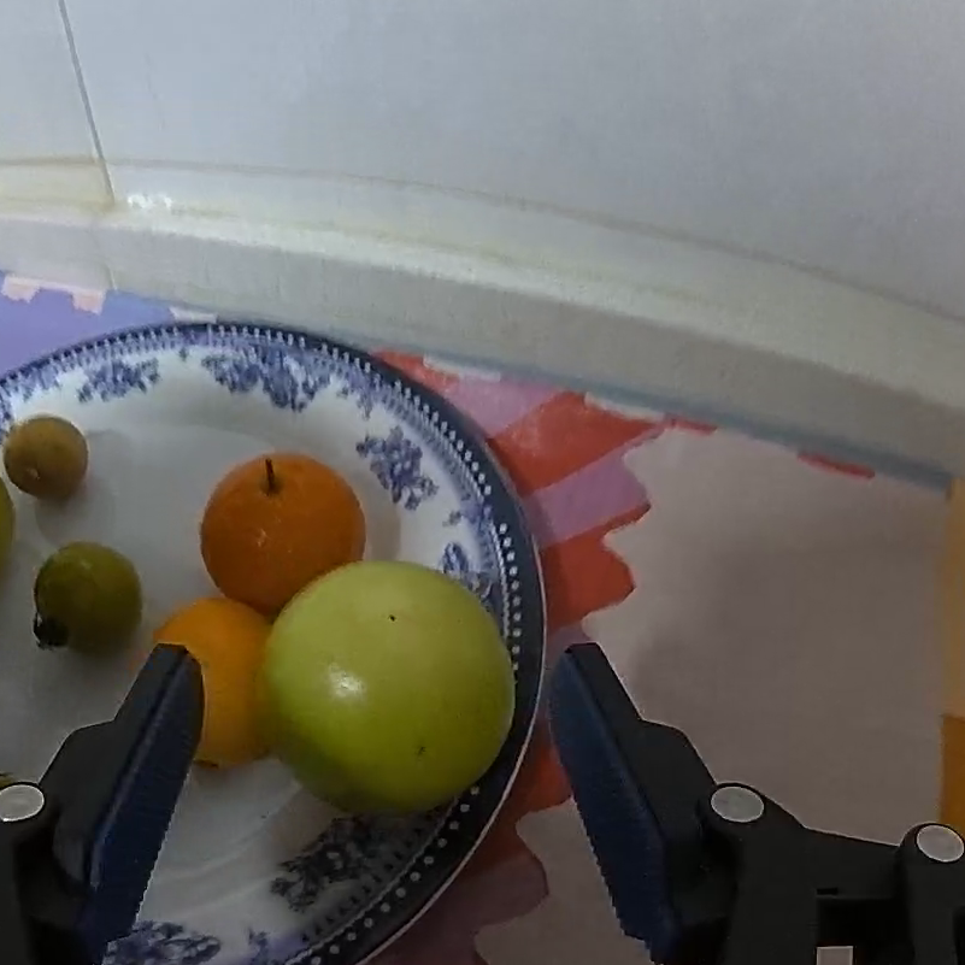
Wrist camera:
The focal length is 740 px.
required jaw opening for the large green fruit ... 0.048 m
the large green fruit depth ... 0.120 m
